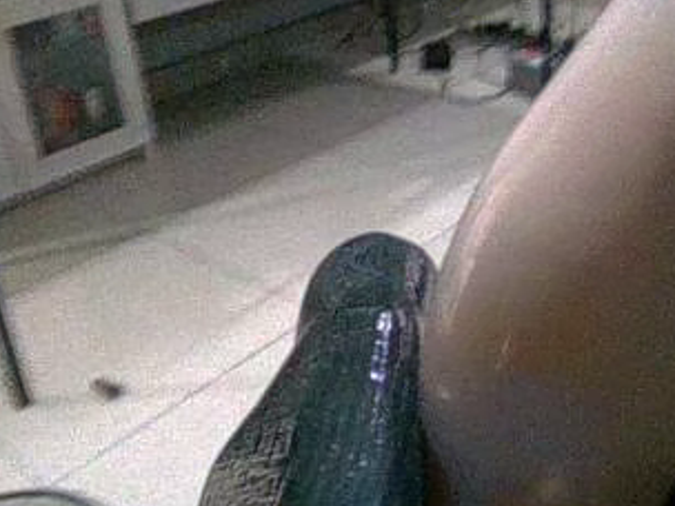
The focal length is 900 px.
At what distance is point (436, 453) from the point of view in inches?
2.58

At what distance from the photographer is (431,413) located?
0.065 meters

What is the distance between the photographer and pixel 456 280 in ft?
0.208

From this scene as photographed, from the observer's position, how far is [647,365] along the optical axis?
5.5cm

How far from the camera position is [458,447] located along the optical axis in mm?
64

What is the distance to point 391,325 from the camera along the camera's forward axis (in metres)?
0.076

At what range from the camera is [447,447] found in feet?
0.213

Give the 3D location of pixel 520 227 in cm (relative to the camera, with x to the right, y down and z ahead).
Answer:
(1.2, -0.2, 5.7)

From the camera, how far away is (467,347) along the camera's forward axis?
0.061 metres

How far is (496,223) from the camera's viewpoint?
0.197 ft

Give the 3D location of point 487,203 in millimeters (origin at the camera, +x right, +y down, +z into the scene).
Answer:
(10, -4, 62)

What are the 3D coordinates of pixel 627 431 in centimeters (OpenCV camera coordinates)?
(1.9, 1.2, 5.7)
